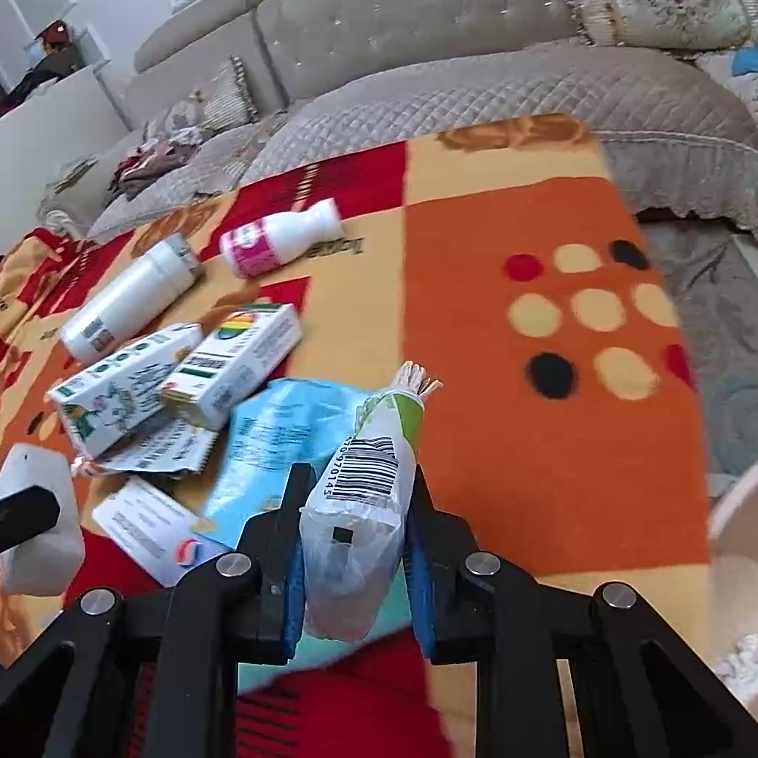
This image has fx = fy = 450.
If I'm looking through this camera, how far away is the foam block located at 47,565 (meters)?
0.139
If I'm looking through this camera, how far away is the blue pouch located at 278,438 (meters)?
0.244
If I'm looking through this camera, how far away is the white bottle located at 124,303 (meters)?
0.422
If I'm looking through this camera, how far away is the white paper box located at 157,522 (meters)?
0.242
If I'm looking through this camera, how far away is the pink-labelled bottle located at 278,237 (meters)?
0.390
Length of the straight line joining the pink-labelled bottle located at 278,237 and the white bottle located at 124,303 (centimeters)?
17.7
